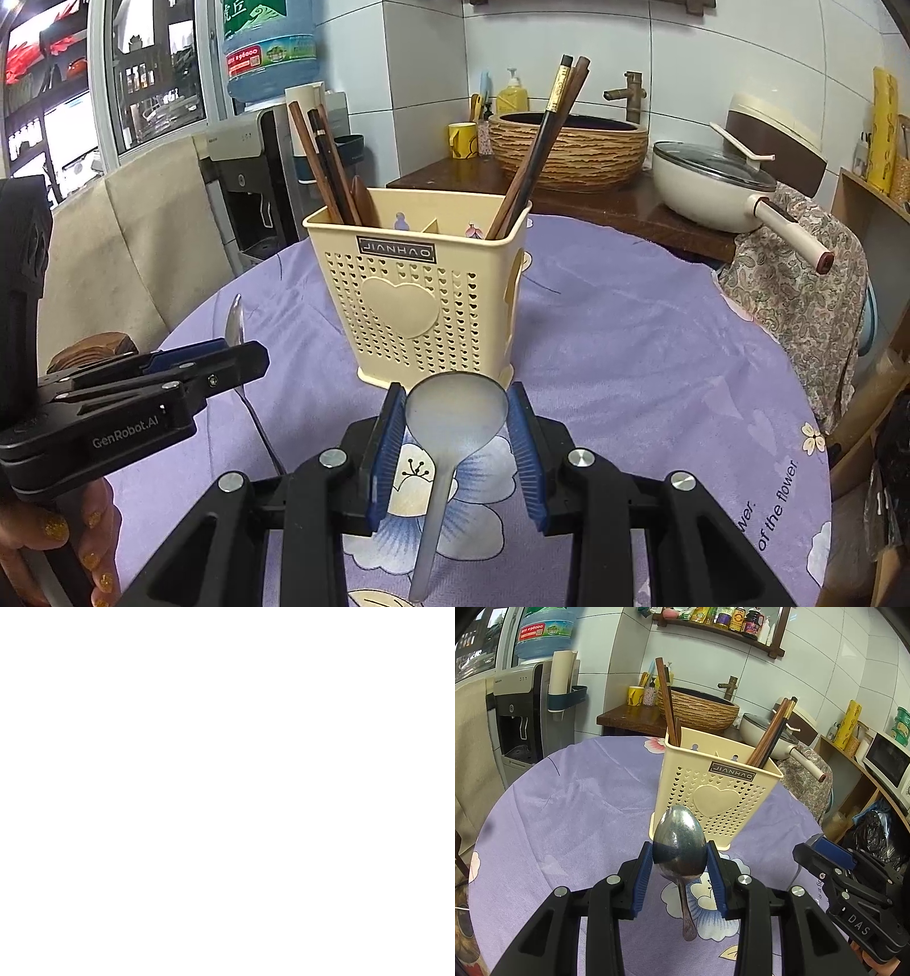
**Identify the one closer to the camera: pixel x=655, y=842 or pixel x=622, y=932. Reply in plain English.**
pixel x=655, y=842

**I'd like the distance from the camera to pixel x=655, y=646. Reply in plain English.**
Close to 825 mm.

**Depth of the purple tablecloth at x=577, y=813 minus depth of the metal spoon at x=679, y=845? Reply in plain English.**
By about 149 mm.

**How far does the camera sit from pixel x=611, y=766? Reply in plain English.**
375 mm, roughly.

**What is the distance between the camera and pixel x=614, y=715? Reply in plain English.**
Roughly 692 mm.

